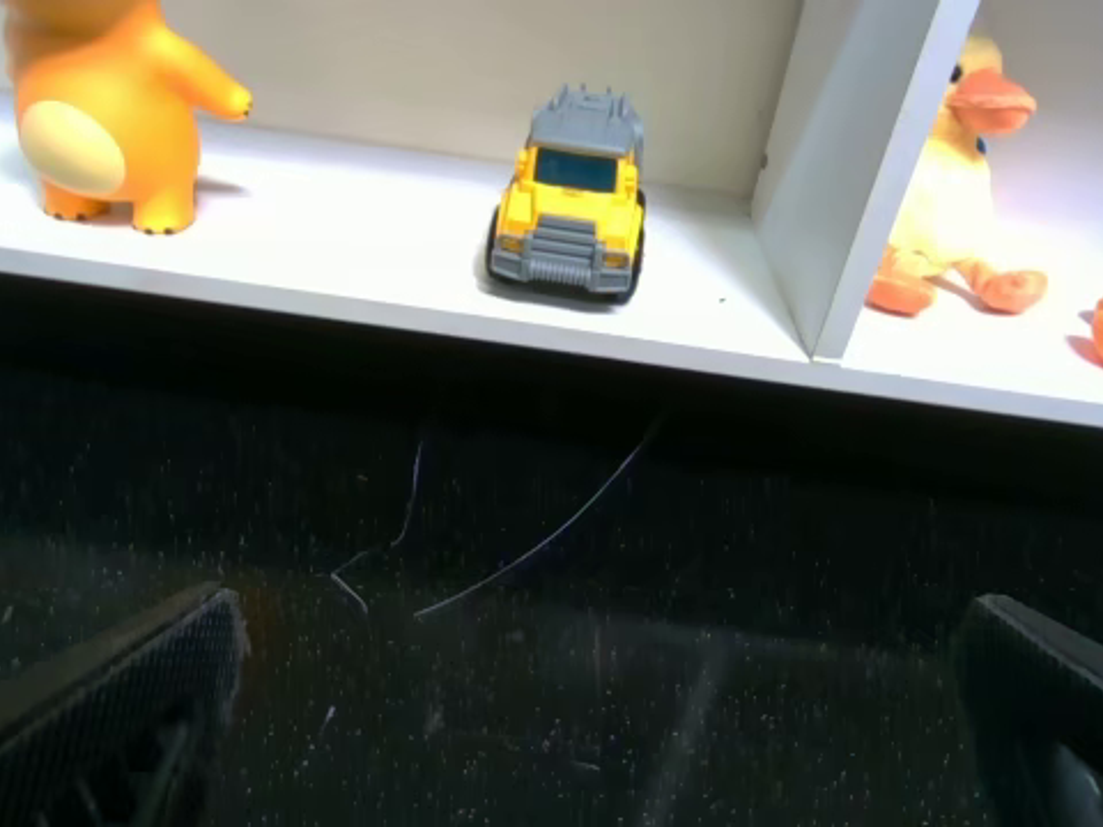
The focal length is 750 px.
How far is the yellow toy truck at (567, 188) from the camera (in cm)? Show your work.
Real size ≈ 5.7 cm
Opposite edges: (511, 177), (644, 205)
Size in pixels = √((644 − 511)² + (205 − 177)²) = 136 px
Depth = focal length × real size / size in pixels = 750 × 5.7 / 136 = 31.4 cm
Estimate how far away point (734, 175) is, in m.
0.475
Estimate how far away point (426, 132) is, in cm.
45.7
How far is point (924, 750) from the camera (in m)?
0.268
